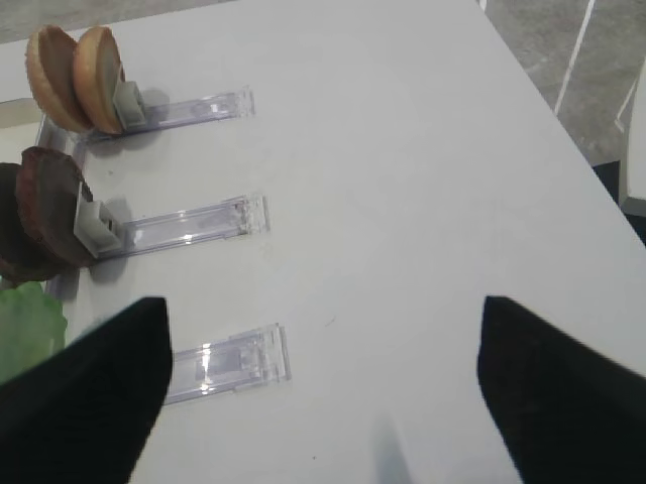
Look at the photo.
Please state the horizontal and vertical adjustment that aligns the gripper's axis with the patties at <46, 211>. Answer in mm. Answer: Shift 185 mm to the left and 45 mm down.
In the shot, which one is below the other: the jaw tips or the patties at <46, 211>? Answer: The jaw tips appear below the patties at <46, 211> in the shot.
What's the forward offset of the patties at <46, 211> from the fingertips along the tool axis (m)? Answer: I'd say 0.210 m.
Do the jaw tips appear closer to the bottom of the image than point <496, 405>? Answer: No.
